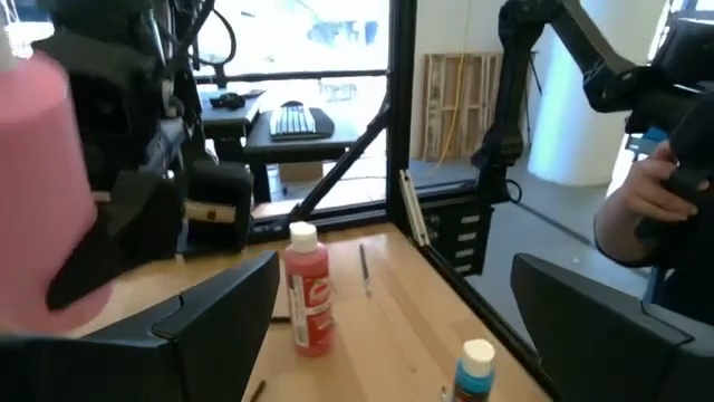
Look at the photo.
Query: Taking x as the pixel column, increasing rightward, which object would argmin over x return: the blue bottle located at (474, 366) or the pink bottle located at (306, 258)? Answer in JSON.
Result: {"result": "the pink bottle"}
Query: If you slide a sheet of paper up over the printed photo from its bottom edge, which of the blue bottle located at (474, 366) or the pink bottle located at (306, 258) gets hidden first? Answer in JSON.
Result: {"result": "the blue bottle"}
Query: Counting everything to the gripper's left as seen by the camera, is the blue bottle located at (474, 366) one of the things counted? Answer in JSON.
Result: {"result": "no"}
